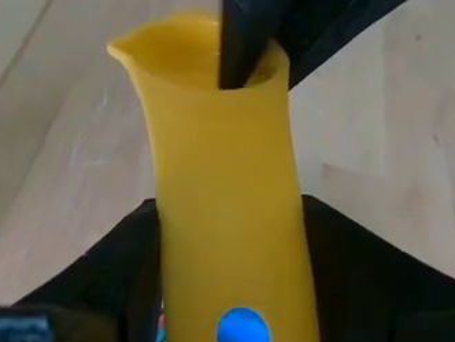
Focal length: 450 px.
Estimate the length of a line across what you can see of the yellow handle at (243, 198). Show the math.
Physical span: about 3.1 cm
Opposite edges: (160, 215), (298, 188)
Span in the image = sqrt((298 - 160)^2 + (215 - 188)^2) = 141 px
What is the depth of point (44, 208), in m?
0.27
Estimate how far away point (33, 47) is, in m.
0.34
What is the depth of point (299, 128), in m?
0.32
